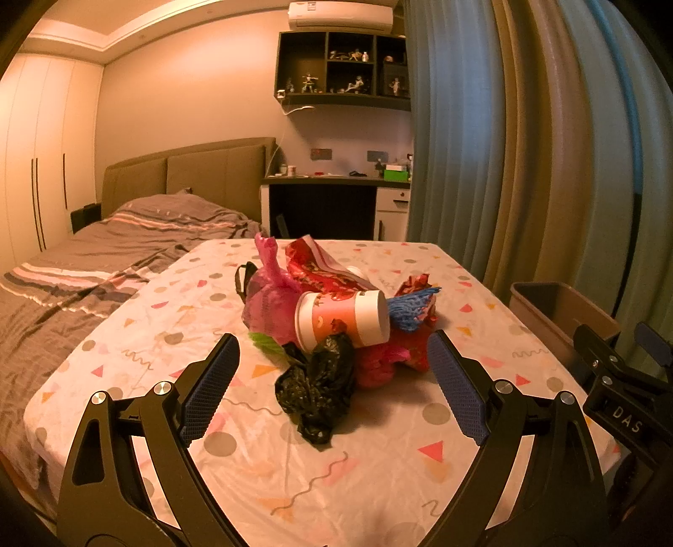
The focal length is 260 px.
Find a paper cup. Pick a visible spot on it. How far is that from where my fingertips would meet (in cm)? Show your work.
Where the fingertips would meet: at (333, 335), depth ~ 13.1 cm
Paper cup: at (343, 317), depth ~ 23.5 cm
Forward = object depth - fingertip depth = 23.5 - 13.1 = 10.4 cm
Right of the fingertips ~ 0.9 cm
Down from the fingertips ~ 1.1 cm
Distance = sqrt(forward**2 + right**2 + down**2) = sqrt(10.4**2 + 0.9**2 + 1.1**2) = 10.5 cm
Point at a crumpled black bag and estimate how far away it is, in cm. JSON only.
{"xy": [315, 389], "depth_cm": 21.1}
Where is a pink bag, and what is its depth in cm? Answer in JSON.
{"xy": [268, 290], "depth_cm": 26.4}
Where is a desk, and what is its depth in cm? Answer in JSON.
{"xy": [332, 201], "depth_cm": 164.9}
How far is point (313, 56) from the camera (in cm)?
147.7
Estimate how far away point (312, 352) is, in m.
0.233
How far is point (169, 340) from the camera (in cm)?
30.8
